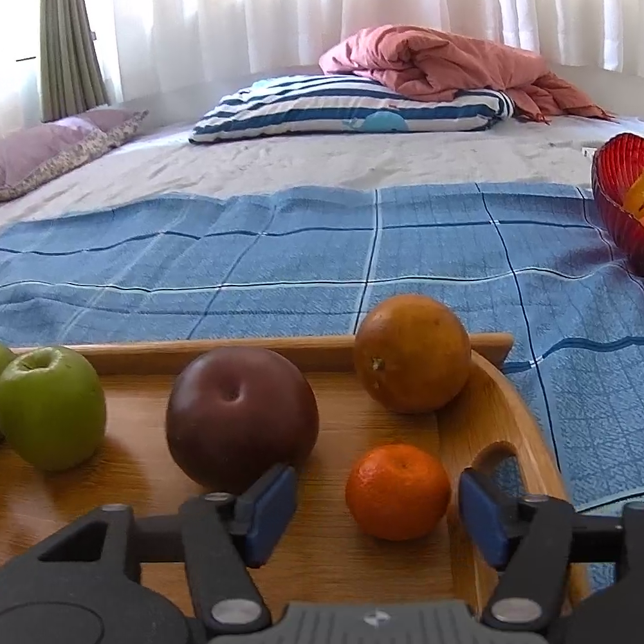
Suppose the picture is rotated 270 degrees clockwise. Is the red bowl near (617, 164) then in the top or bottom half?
top
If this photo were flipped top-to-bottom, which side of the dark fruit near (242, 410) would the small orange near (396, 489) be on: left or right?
right
